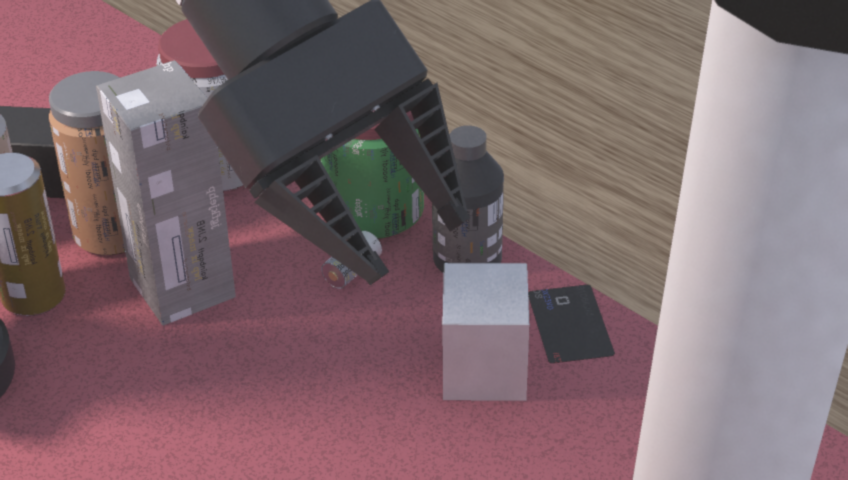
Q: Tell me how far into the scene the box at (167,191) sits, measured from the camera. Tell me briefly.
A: About 1.23m.
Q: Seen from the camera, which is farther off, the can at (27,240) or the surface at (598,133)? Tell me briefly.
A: My answer is the surface at (598,133).
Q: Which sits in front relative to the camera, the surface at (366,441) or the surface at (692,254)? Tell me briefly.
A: The surface at (692,254) is closer to the camera.
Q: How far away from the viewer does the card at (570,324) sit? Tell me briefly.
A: It's roughly 1.30m from the lens.
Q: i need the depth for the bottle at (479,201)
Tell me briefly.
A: Close to 1.29m.
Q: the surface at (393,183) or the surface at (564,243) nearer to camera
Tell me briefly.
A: Closer: the surface at (393,183)
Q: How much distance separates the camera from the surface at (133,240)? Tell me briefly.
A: I'd estimate 1.29m.
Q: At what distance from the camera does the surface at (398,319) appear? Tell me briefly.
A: The surface at (398,319) sits about 1.31m away.
